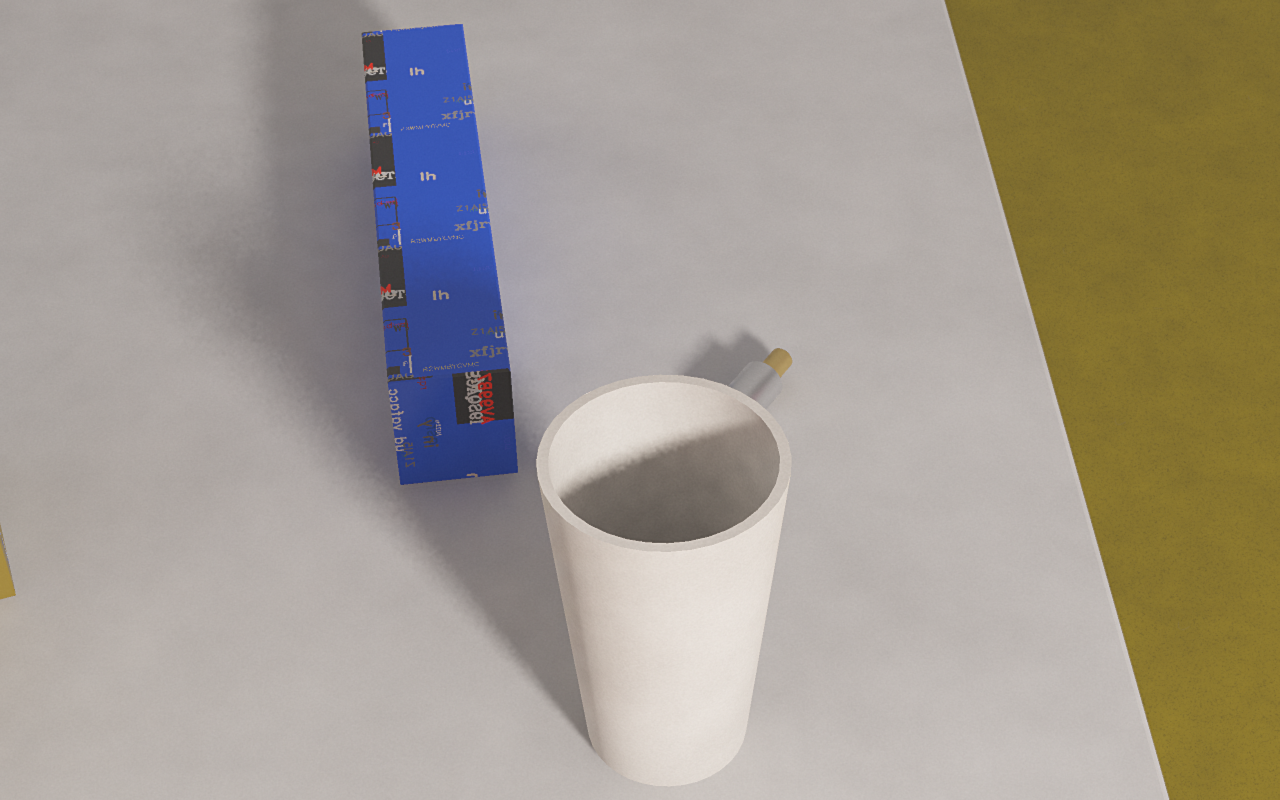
[INFO] the box seen at x=436, y=260 camera distance (m): 0.732
[INFO] the cup seen at x=665, y=601 depth (from camera) (m): 0.563
[INFO] lens-to-pixel x=477, y=470 distance (m): 0.718
[INFO] pixel x=679, y=646 depth (m): 0.578
